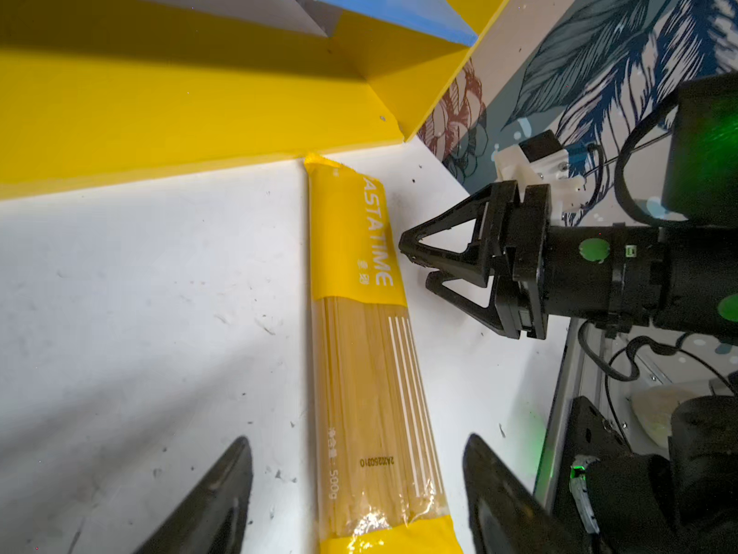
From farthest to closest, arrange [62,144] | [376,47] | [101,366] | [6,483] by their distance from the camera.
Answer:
[376,47] > [62,144] > [101,366] > [6,483]

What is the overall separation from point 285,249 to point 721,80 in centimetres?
25.6

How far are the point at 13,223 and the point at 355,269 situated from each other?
0.686ft

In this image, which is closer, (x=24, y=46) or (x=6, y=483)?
(x=6, y=483)

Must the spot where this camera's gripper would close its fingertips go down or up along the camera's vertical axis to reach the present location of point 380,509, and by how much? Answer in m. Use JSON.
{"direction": "down", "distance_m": 0.072}

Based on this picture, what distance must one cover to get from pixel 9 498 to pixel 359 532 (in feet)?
0.505

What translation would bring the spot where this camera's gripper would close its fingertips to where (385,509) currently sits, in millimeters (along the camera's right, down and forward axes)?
(14, 73, 83)

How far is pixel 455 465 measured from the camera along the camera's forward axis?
24.2cm

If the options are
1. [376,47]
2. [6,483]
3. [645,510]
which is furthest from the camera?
[376,47]

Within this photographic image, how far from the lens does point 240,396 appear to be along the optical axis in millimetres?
185

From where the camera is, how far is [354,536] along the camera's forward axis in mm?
164

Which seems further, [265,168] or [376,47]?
[376,47]

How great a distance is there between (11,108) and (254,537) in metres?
0.278

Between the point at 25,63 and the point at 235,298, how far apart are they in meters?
0.208

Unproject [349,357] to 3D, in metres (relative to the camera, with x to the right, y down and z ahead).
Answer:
(-0.014, 0.051, 0.212)

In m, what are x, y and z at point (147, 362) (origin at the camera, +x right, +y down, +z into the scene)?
(-0.123, 0.044, 0.169)

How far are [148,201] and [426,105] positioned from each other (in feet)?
1.151

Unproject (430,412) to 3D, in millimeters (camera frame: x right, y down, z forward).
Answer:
(48, 100, 254)

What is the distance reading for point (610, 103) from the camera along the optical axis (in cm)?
40.3

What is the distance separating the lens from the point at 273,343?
21.2cm

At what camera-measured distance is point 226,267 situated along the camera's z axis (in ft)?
0.721

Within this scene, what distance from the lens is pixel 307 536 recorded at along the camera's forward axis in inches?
6.75

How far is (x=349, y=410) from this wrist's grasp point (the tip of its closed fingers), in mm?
105

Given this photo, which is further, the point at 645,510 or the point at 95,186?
the point at 645,510

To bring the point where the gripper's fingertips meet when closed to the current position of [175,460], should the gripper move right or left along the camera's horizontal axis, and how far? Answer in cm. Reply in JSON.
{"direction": "left", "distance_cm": 9.4}

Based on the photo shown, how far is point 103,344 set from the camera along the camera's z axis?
162 millimetres

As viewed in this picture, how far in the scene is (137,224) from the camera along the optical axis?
20.1 centimetres
